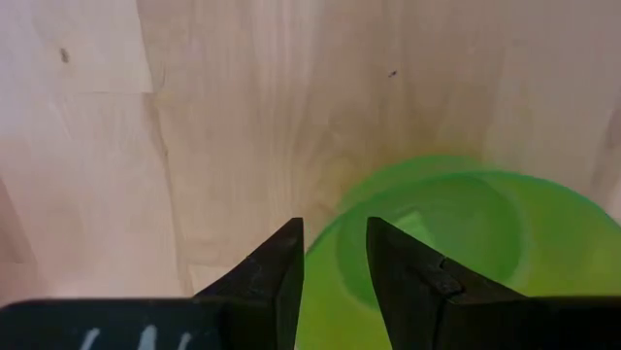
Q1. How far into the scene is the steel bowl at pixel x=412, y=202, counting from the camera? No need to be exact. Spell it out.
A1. not in view

Q2. Estimate the camera's range to point x=406, y=37. No need to be exact. Spell it out.
A2. four inches

Q3. I want to know how far the small green bowl at pixel x=466, y=233 is from the camera. No need to be exact. Spell it out.
A3. five inches

Q4. the depth at point x=369, y=154? No need to be exact. Spell it out.
A4. five inches

